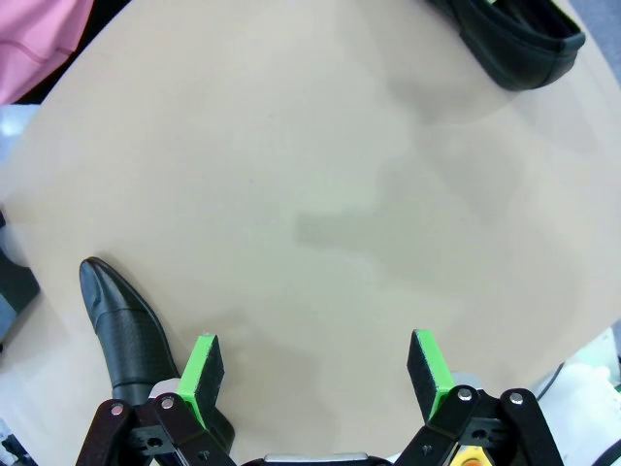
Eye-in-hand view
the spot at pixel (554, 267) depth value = 28.5 cm
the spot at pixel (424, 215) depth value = 29.7 cm
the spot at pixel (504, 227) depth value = 28.7 cm
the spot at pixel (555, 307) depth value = 29.2 cm
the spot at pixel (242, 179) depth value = 31.4 cm
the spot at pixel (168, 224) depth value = 33.4 cm
